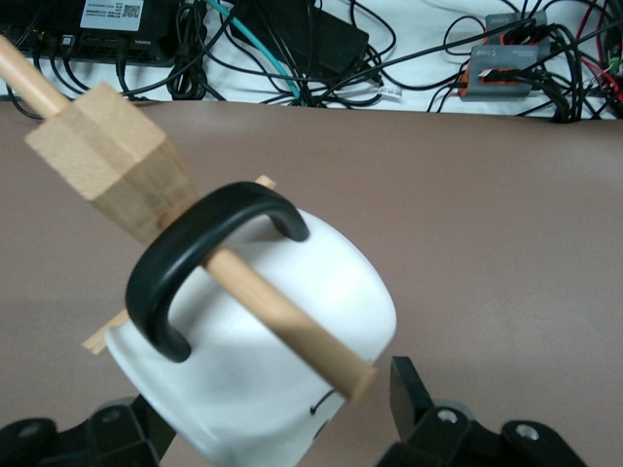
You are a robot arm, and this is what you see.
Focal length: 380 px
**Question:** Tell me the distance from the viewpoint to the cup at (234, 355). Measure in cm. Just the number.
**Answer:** 12.2

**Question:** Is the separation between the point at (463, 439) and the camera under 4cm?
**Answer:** No.

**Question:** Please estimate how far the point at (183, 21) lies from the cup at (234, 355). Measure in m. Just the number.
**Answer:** 0.538

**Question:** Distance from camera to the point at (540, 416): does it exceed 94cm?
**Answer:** No.

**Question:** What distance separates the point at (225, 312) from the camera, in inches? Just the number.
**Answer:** 4.9

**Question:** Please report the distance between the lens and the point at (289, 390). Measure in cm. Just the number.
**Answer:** 12.4

